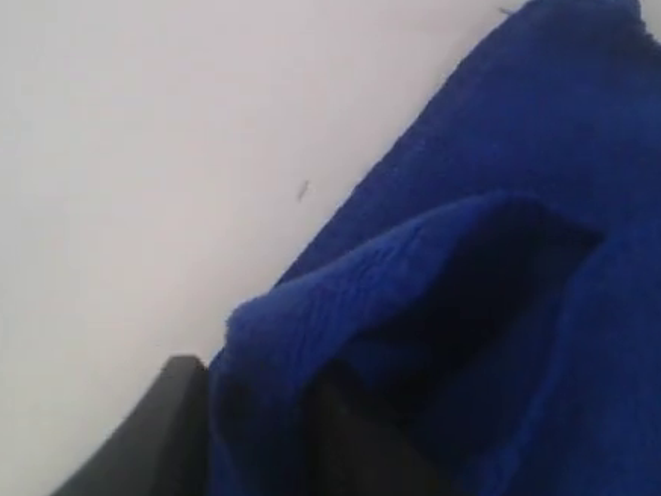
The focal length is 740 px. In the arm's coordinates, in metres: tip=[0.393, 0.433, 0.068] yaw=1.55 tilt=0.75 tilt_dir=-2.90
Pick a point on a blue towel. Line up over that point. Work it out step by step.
Blue towel: pixel (557, 158)
Where the gripper would land: (252, 417)
Gap right in the picture ≈ 0.061 m
Gap up in the picture ≈ 0.061 m
Picture right, in the arm's axes = (cos(yaw), sin(yaw)) = (cos(1.55), sin(1.55)) = (0.021, 1.000)
Picture up, in the arm's axes = (-sin(yaw), cos(yaw)) = (-1.000, 0.021)
Move = gap right × picture right + gap up × picture up = 0.061 × (0.021, 1.000) + 0.061 × (-1.000, 0.021) = (-0.060, 0.062) m
Goal = tip + move = (0.393, 0.433) + (-0.060, 0.062) = (0.333, 0.495) m
Distance to move = √((-0.060)² + 0.062²) = 0.086 m
Lined up before the move (within 0.02 m)? 0.086 ≥ 0.02, so no
